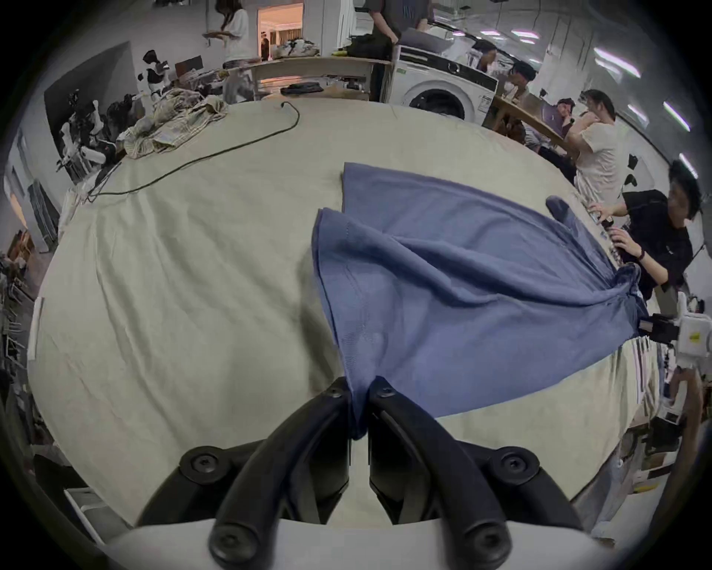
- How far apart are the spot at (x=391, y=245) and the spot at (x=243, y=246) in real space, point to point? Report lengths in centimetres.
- about 15.0 cm
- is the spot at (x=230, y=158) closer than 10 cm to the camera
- no
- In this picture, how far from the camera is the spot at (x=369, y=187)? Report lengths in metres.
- about 0.257 m
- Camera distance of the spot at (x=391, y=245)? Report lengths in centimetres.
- about 17.2 cm
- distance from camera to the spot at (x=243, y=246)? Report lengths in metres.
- about 0.198 m
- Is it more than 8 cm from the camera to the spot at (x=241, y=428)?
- yes
